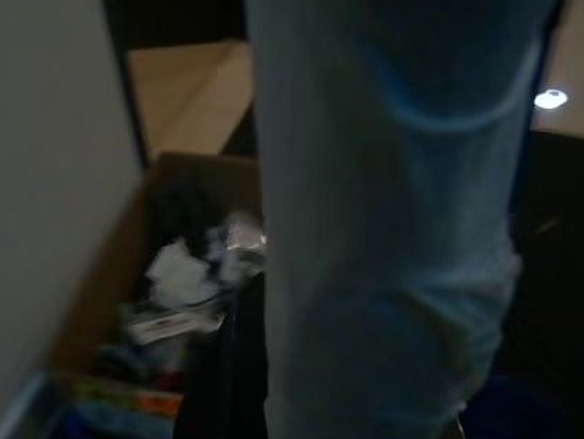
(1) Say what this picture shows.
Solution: It is a dim, blurry close view of a denim-covered leg in front of an open cardboard box filled with assorted items.
(2) Compute the depth of the point seen at (x=388, y=220) in camera coordinates. Tell me briefly.
Solution: Estimated at 0.048 metres.
(3) How far is it from the point seen at (x=388, y=220) over to point (x=96, y=432)? Answer in a sentence.
Solution: I'd say 0.739 metres.
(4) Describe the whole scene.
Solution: The scene is dark and blurred, with what looks like a leg in worn blue jeans filling much of the view. To the left, an open cardboard box holds a jumble of white, shiny and dark items beside a plain grey wall. A small bright white spot shows at the upper right, and much of the rest is in shadow.
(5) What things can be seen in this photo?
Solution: A leg in faded blue denim, an open cardboard box of mixed items, a pale wall and a small bright light are in view.
